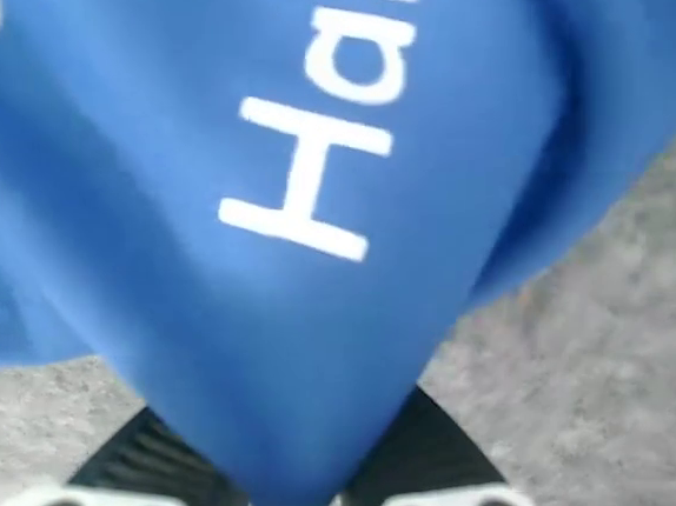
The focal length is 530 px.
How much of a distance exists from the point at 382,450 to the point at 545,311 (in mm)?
52

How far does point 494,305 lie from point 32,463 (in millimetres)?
138

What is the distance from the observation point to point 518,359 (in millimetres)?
128

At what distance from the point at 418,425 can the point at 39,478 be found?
125 mm

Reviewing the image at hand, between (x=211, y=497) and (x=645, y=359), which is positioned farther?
(x=645, y=359)

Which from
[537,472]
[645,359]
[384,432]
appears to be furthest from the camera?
[537,472]

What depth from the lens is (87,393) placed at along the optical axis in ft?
0.46

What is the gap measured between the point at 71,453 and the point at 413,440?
109mm

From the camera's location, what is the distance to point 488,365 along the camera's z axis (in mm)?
129

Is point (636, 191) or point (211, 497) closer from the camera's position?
point (211, 497)

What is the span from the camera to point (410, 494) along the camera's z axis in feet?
0.27

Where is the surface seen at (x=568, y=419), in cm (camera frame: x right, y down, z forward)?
(5.9, 4.3, 13.7)

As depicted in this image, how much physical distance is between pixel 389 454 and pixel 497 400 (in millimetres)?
54

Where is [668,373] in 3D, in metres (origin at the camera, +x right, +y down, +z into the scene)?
(0.079, 0.029, 0.128)

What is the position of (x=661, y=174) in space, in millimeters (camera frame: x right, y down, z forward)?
(63, -15, 103)

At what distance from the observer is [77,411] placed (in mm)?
143

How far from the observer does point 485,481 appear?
0.268 feet

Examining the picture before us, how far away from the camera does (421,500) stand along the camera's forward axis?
0.08m

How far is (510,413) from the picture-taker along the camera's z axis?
13.7 cm

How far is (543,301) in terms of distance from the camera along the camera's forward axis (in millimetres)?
119

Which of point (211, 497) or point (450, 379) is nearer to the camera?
point (211, 497)

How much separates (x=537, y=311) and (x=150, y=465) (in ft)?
0.28

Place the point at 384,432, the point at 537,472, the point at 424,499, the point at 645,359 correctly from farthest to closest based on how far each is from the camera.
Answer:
the point at 537,472 > the point at 645,359 > the point at 384,432 > the point at 424,499
